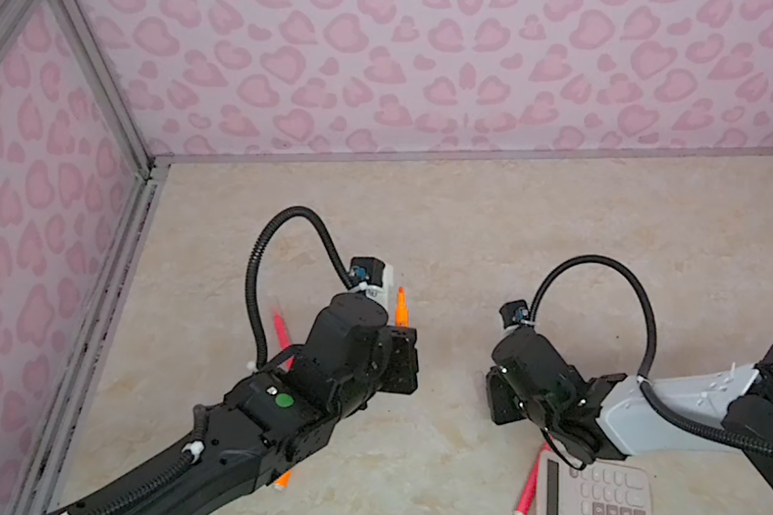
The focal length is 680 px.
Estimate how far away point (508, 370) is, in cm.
74.8
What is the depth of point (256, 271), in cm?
59.8
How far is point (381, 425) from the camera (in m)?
0.915
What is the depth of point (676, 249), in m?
1.106
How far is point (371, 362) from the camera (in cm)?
64.6
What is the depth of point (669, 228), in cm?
113.1
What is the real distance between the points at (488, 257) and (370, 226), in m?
0.205
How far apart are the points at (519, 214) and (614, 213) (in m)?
0.160
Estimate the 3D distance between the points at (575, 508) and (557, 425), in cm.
17.0
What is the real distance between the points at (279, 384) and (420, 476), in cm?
34.4
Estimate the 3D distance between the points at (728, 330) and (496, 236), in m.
0.377
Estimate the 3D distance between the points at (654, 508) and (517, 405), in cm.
21.5
